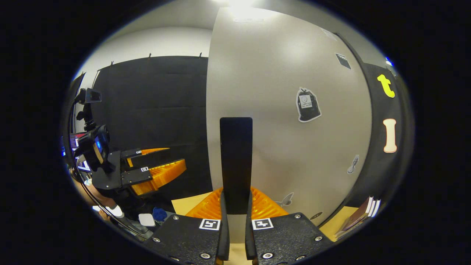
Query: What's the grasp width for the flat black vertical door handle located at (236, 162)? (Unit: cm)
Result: 2.9 cm
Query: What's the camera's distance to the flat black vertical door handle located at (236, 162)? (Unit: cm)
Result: 10.8 cm
